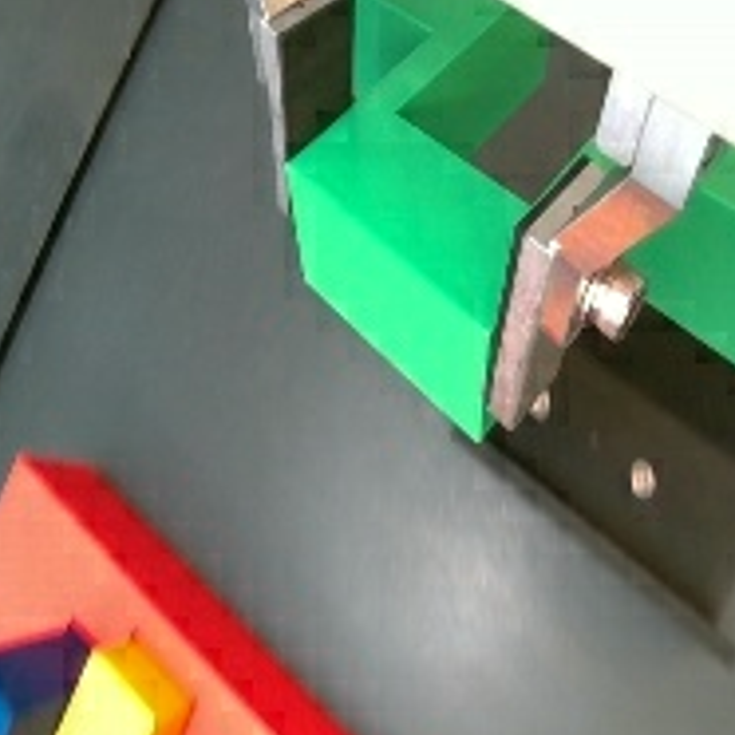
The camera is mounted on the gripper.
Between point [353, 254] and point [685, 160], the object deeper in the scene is point [353, 254].
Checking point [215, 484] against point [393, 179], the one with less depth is point [393, 179].
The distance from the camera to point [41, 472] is 311 mm.
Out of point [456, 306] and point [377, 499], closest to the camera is point [456, 306].
